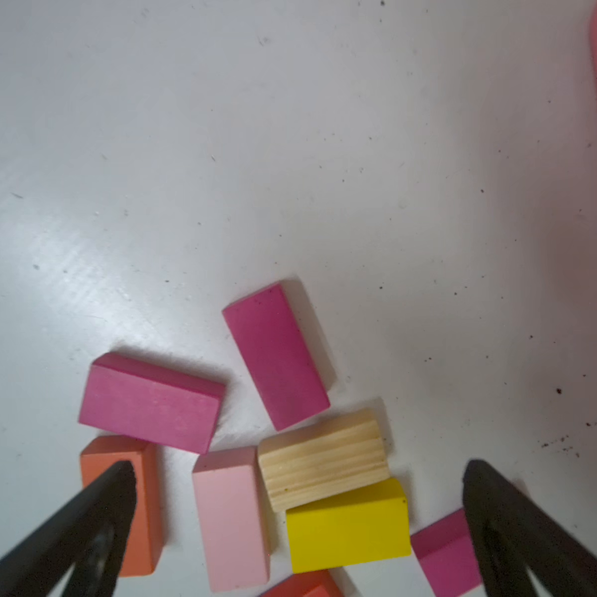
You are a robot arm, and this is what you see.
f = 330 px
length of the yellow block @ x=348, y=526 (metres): 0.06
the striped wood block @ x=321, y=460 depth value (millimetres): 163
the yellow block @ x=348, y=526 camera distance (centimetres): 17
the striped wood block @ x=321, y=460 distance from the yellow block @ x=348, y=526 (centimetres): 4
